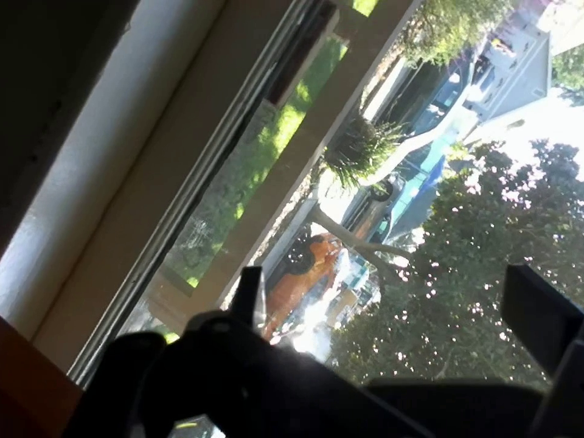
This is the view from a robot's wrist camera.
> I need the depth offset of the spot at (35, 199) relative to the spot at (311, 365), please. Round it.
22cm
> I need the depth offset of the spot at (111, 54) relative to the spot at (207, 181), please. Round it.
-10cm
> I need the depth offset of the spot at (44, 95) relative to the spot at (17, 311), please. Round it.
-6cm
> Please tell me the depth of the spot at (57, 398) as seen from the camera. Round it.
26cm
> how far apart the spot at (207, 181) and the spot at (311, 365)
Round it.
31cm
